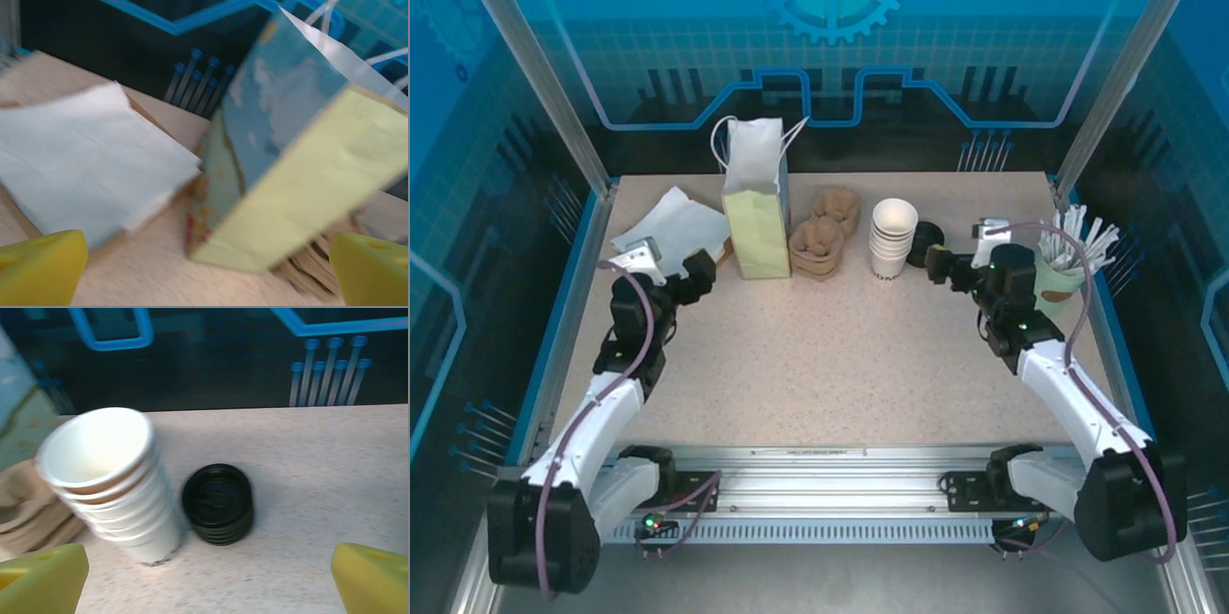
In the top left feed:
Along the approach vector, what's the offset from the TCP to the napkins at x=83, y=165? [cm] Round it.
19
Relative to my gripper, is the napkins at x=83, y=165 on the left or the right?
left
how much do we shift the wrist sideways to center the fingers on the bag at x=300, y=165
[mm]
right by 76
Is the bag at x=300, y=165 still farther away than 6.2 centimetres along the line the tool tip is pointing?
yes
